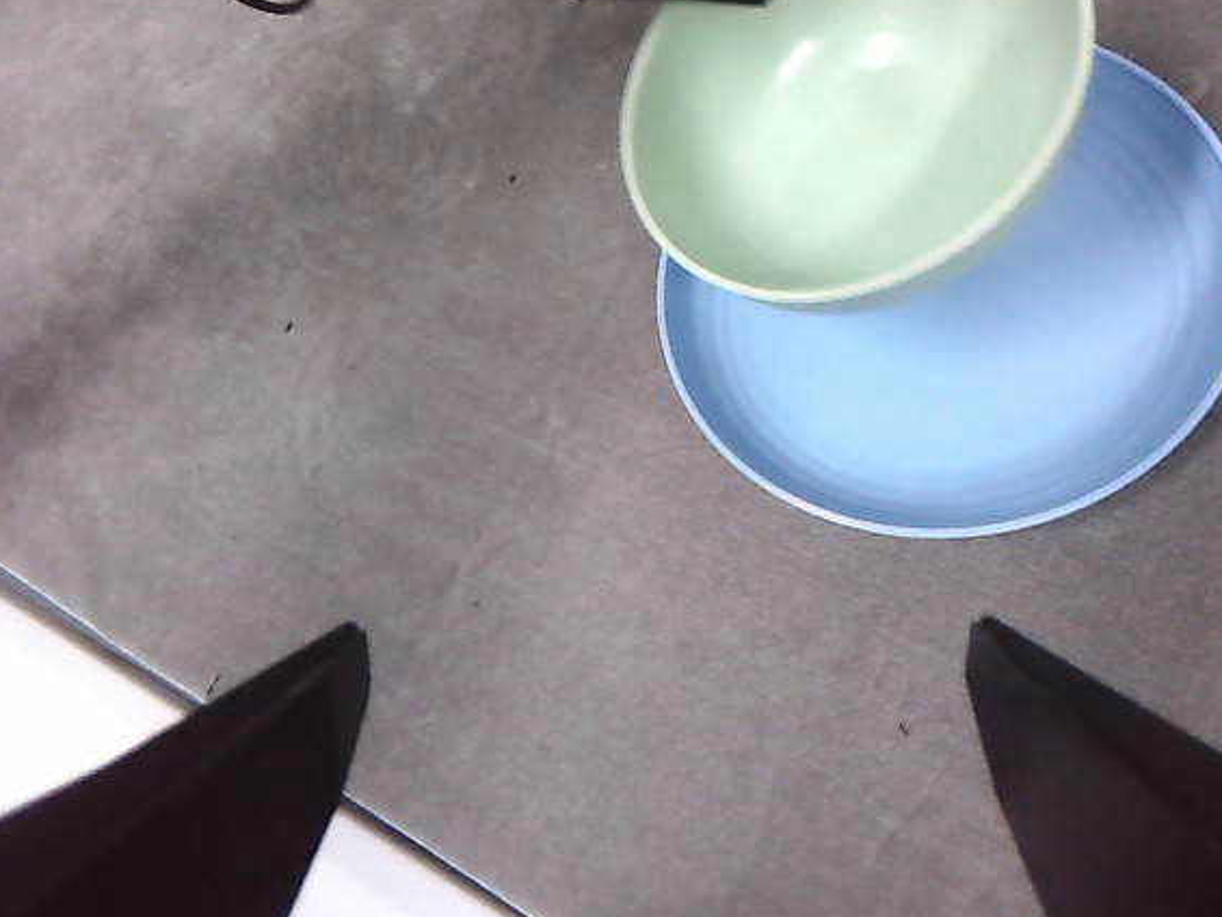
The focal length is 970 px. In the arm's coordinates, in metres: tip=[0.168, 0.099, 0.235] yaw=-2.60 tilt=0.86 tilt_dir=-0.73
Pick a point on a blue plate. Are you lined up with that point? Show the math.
Blue plate: at (989, 401)
Where the gripper would land, going straight down: (886, 792)
Error right in the picture ≈ 0.047 m
Error up in the picture ≈ 0.125 m
Picture right, in the arm's axes = (cos(yaw), sin(yaw)) = (cos(-2.60), sin(-2.60)) = (-0.857, -0.516)
Picture up, in the arm's axes = (-sin(yaw), cos(yaw)) = (0.516, -0.857)
Move = error right × picture right + error up × picture up = 0.047 × (-0.857, -0.516) + 0.125 × (0.516, -0.857) = (0.024, -0.131) m
Target = tip + move = (0.168, 0.099) + (0.024, -0.131) = (0.192, -0.032) m
Distance to move = √(0.024² + (-0.131)²) = 0.133 m
Lined up (within 0.02 m)? 0.133 ≥ 0.02, so no
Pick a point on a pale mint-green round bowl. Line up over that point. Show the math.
Pale mint-green round bowl: at (831, 141)
Where the gripper would land, going straight down: (886, 792)
Error right in the picture ≈ 0.006 m (measured parallel to the ground, though from here the point appears left of the landing spot)
Error up in the picture ≈ 0.206 m
Picture right, in the arm's axes = (cos(yaw), sin(yaw)) = (cos(-2.60), sin(-2.60)) = (-0.857, -0.516)
Picture up, in the arm's axes = (-sin(yaw), cos(yaw)) = (0.516, -0.857)
Move = error right × picture right + error up × picture up = 0.006 × (-0.857, -0.516) + 0.206 × (0.516, -0.857) = (0.101, -0.180) m
Target = tip + move = (0.168, 0.099) + (0.101, -0.180) = (0.269, -0.081) m
Distance to move = √(0.101² + (-0.180)²) = 0.206 m
Already lined up (within 0.02 m)? 0.206 ≥ 0.02, so no
